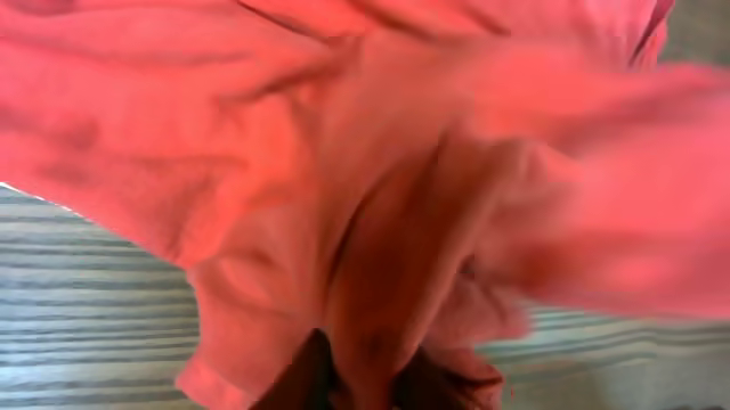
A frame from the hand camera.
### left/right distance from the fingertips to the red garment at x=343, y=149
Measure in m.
left by 0.012 m

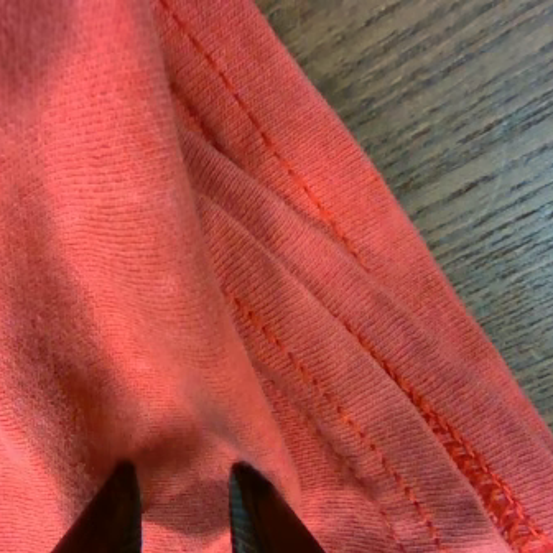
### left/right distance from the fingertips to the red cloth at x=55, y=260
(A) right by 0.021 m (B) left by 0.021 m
(B) left by 0.021 m

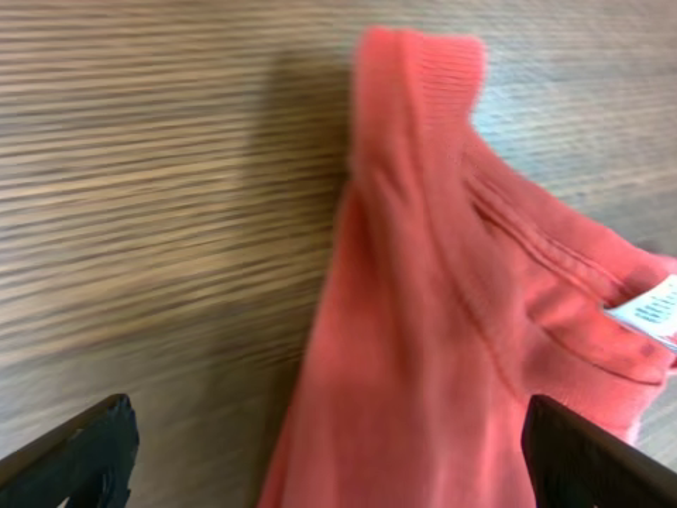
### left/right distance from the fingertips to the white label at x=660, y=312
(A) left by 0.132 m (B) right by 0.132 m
(B) right by 0.132 m

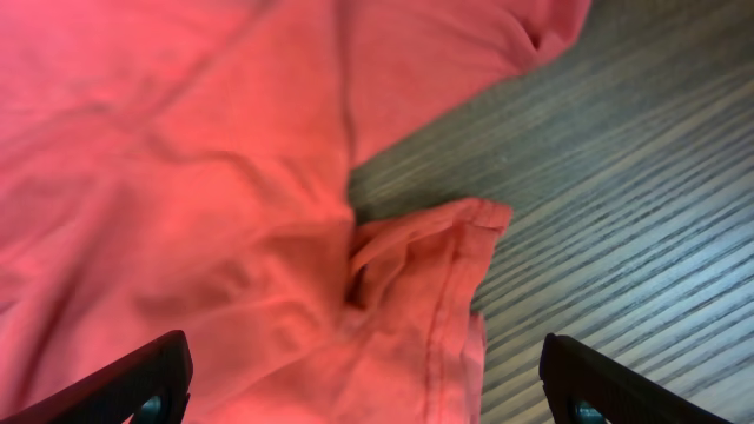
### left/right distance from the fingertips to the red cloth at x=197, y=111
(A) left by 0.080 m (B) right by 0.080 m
(A) left by 0.080 m

